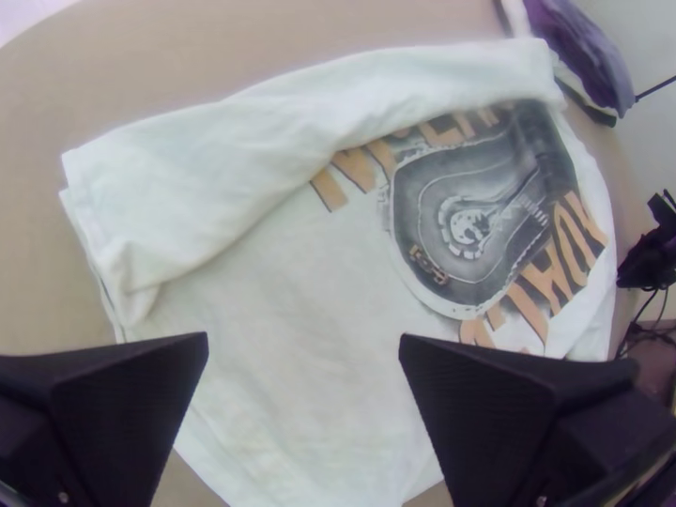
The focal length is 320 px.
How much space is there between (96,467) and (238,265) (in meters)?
0.17

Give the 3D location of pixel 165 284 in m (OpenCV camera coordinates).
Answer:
(-0.111, 0.020, 0.188)

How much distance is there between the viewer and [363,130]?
22.8 cm

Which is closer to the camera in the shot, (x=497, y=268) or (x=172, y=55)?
(x=172, y=55)

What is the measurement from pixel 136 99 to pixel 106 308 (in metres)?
0.17

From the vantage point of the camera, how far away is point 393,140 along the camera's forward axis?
0.26 metres

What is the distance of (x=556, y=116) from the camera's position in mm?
361

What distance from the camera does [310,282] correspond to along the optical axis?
0.22 m

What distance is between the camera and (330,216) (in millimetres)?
235

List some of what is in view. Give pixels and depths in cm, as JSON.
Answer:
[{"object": "shirt", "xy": [298, 272], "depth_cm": 22.1}]

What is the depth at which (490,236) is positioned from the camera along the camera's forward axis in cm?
28.3

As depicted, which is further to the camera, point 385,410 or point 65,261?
point 385,410

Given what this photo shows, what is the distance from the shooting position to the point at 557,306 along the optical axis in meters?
0.30

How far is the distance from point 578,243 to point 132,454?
0.45 meters

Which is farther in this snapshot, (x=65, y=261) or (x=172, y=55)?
(x=172, y=55)

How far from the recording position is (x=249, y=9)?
249 mm

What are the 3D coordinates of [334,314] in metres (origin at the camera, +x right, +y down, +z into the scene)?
(-0.002, 0.042, 0.225)

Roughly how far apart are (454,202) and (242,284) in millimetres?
194
